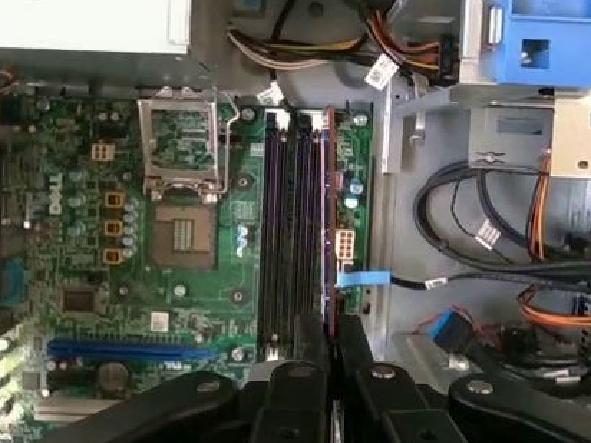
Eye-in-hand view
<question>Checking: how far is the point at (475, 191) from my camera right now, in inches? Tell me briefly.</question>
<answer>Around 15 in.</answer>
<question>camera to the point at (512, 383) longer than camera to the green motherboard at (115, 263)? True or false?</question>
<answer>False</answer>
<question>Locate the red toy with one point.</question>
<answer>This image doesn't seem to have a red toy in it.</answer>
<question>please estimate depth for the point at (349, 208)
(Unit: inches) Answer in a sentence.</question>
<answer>I'd say 14 in.</answer>
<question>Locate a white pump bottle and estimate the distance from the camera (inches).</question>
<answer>No white pump bottle in view, so I can't say.</answer>
